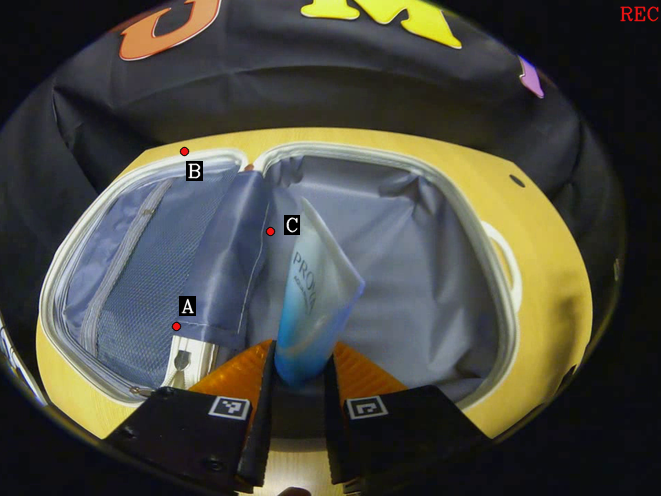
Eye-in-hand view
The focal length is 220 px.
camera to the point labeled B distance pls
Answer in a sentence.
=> It's roughly 34.1 cm from the lens.
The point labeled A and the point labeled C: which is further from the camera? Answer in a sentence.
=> The point labeled C is the more distant one.
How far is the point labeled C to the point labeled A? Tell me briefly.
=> 13.4 cm or so.
